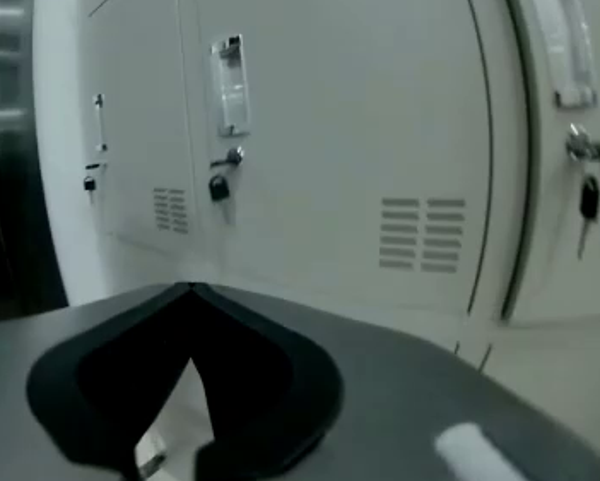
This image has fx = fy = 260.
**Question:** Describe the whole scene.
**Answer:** Pale grey locker doors with vent slots, clear label holders and locks with hanging keys fill most of the view. A black gripper on a grey surface is in the foreground, with a white object at the lower right. A dark area runs down the left edge.

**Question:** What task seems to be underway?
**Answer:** Possibly opening or unlocking a locker

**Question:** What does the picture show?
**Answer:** A dark gripper in front of pale locker doors that have keys hanging from their locks.

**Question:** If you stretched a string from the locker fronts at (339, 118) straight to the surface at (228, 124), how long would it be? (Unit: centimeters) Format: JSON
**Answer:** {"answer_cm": 11.7}

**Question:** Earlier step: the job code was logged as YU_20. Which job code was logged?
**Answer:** YU_20

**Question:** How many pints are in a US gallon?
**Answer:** 8 pints

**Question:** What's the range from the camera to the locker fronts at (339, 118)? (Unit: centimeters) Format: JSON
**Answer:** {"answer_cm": 21.2}

